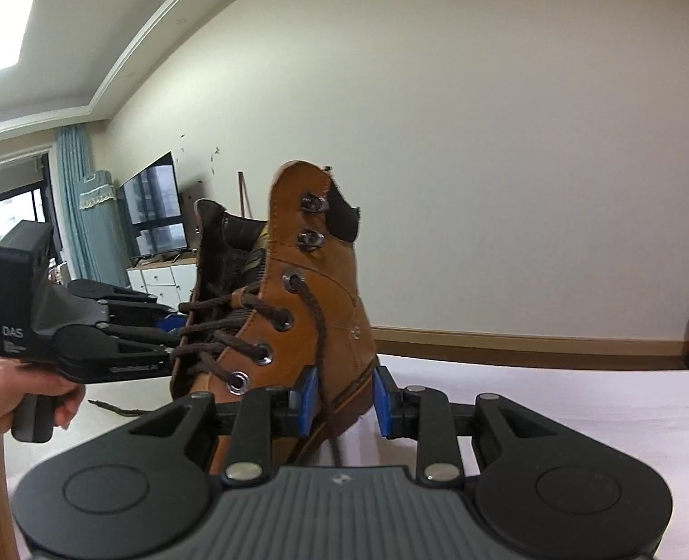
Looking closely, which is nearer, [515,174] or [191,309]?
[191,309]

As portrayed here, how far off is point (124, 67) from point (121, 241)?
5.412 ft

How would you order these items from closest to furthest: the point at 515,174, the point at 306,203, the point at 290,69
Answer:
the point at 306,203 → the point at 515,174 → the point at 290,69

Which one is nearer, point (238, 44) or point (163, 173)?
point (238, 44)

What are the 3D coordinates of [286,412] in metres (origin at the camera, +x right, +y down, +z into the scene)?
(-0.016, 0.037, 0.089)

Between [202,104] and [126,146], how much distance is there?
123.4cm

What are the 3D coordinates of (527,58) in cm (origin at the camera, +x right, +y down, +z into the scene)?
(76.0, -94.5, 103.5)

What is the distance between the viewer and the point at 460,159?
1.356m

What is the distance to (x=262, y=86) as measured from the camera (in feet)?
5.477

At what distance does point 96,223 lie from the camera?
254.4 centimetres

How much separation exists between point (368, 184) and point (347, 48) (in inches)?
28.36

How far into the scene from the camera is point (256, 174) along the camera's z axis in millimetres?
1903

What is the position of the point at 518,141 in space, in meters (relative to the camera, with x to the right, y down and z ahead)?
(0.729, -0.594, 1.204)

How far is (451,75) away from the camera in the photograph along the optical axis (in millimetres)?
1228

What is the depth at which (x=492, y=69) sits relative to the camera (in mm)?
1132

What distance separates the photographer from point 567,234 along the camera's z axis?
1.224 meters

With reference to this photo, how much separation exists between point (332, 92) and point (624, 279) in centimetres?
165.2

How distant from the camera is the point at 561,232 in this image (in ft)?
4.064

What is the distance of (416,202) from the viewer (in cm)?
152.6

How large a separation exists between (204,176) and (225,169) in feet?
0.765

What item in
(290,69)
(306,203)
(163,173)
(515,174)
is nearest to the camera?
(306,203)

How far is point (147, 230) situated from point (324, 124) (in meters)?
1.911

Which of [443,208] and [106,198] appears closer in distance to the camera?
[443,208]
